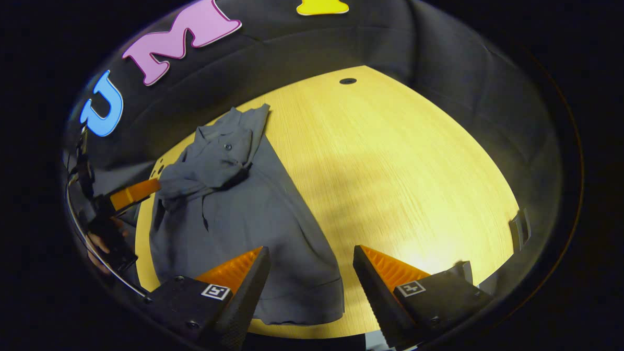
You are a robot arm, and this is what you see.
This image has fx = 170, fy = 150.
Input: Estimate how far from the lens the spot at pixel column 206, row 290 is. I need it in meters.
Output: About 0.055m from the camera.
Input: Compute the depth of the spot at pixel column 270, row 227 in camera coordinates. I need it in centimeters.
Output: It's 23.0cm away.
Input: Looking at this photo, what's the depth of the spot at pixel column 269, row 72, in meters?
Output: It's about 0.449m away.
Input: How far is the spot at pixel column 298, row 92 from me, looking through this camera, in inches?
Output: About 18.7in.
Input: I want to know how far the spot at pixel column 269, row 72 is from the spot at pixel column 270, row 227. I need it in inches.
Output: I'd say 21.0in.
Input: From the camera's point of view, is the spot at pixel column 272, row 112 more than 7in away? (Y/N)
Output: Y
